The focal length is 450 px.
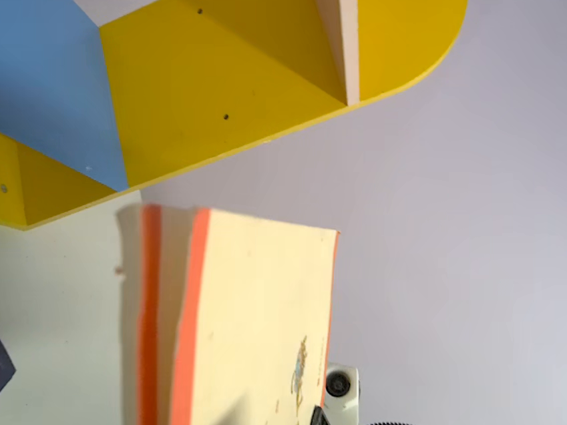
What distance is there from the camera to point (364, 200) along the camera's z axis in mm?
843

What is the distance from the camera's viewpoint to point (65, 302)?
0.55m

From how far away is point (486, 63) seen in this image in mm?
837

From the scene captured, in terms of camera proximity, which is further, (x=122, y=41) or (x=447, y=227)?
(x=447, y=227)

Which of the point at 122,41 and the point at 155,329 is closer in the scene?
the point at 155,329

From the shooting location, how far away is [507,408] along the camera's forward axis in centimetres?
77.2

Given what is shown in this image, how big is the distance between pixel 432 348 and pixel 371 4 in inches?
22.21

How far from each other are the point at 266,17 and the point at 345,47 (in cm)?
17.0

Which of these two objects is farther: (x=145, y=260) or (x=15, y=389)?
(x=15, y=389)

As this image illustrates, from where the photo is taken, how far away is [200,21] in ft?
1.66

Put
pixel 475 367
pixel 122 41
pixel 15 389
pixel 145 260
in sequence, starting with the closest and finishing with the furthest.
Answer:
pixel 145 260 < pixel 15 389 < pixel 122 41 < pixel 475 367

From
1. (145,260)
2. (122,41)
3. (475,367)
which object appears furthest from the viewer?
(475,367)

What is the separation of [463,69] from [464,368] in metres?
0.50

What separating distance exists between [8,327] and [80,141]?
0.20 metres

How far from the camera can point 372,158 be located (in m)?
0.85

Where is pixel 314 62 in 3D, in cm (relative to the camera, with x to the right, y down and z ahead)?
(3.0, -14.3, 46.3)

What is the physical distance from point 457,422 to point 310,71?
0.63 m

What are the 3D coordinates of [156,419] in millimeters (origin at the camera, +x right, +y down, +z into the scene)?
(-18, 27, 60)

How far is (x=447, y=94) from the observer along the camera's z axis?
84.1cm

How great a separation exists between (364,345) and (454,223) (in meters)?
0.26

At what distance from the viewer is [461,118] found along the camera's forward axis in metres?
0.83

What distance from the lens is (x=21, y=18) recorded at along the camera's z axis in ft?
1.25

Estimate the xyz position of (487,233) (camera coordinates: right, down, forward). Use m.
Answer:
(0.350, 0.036, 0.805)
